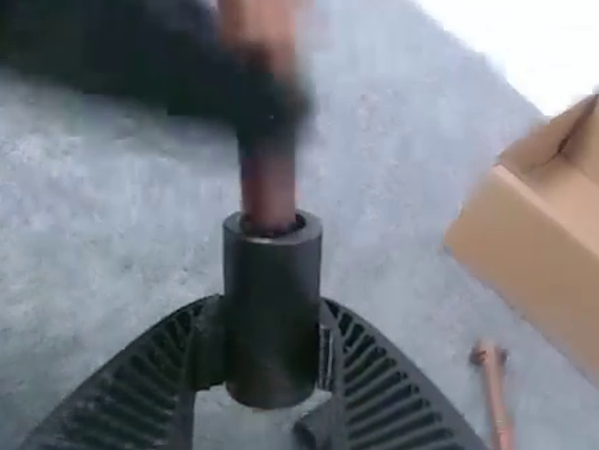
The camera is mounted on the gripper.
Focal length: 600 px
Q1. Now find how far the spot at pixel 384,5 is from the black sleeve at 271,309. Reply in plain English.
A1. approx 52.1 centimetres

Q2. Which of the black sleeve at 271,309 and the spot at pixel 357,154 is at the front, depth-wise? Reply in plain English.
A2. The black sleeve at 271,309.

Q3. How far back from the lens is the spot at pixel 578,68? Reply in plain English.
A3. 50.4 centimetres or so.

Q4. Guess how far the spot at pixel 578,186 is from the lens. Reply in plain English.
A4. The camera is 46.5 centimetres from the spot at pixel 578,186.

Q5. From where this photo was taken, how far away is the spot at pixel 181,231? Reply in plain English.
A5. Somewhere near 32.9 centimetres.

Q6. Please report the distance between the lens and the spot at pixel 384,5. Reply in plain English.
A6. Depth: 57.3 centimetres.

